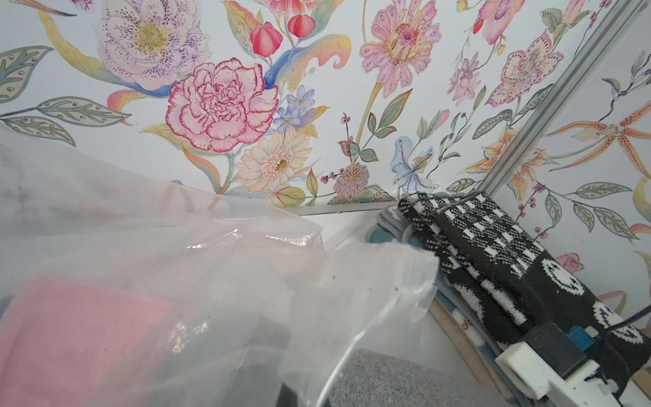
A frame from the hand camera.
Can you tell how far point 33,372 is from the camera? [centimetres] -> 22.3 centimetres.
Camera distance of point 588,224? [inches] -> Depth: 29.1 inches.
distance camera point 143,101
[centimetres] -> Roughly 38.0 centimetres.
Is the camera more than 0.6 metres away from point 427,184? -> Yes.
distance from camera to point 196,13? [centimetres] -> About 35.6 centimetres.
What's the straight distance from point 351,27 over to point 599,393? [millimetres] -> Around 461 millimetres, point to point.
